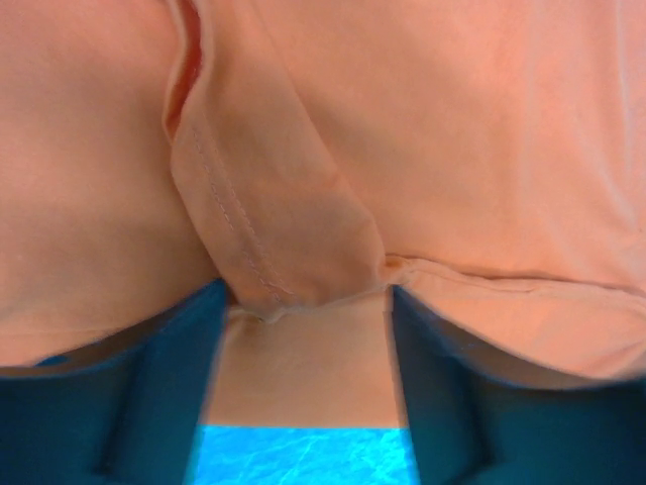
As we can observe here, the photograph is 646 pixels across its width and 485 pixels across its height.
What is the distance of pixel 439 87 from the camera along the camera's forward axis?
0.553 feet

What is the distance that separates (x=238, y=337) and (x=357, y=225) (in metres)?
0.073

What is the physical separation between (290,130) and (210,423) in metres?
0.140

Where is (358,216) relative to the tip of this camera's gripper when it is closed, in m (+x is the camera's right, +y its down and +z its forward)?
(0.021, -0.029, 0.006)

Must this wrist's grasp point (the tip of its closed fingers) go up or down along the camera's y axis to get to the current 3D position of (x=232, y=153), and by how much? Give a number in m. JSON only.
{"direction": "up", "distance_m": 0.049}

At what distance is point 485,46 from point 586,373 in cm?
30.5

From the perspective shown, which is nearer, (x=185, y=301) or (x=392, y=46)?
(x=185, y=301)

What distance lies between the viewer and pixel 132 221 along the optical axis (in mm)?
137

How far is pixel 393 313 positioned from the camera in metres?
0.137

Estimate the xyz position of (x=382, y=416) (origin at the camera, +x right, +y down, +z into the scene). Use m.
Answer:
(0.037, 0.105, 0.240)

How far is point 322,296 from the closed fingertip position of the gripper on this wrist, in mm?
9

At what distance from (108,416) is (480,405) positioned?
0.063 metres

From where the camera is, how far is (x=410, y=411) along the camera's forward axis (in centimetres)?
11.0

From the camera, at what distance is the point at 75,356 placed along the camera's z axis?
0.257ft

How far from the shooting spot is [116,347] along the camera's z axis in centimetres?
8.4

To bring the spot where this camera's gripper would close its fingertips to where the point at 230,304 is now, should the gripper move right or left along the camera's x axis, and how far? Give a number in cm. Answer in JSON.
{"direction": "left", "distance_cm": 3.0}

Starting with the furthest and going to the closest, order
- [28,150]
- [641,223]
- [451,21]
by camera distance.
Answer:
[641,223]
[451,21]
[28,150]

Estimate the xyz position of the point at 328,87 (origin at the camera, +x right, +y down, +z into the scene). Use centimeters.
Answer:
(0.3, -5.9, 14.9)

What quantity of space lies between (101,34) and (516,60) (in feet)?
0.555

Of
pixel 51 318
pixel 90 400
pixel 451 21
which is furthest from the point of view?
pixel 451 21

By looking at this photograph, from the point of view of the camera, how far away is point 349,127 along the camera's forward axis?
0.158m

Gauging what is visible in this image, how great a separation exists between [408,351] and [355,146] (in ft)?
0.288

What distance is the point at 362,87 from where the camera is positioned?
15.4 centimetres

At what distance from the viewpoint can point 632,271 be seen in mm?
304

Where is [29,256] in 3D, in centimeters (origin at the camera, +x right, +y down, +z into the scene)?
(-9.6, 0.4, 12.8)

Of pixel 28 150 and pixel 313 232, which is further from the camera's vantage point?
pixel 313 232

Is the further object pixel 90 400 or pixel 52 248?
pixel 52 248
